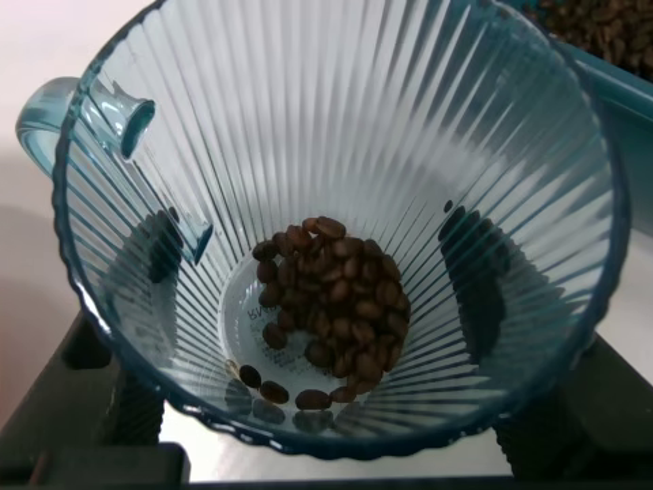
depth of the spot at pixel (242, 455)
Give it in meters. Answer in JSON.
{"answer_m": 0.146}
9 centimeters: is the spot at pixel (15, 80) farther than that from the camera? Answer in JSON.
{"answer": true}
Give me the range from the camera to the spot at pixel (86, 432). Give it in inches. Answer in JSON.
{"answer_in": 2.5}
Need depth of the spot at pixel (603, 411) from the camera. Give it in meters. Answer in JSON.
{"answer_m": 0.075}
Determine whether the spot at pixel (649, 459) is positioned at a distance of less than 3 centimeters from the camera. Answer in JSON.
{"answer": false}
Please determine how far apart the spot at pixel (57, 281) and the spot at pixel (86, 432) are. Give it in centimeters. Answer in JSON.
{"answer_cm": 13.0}
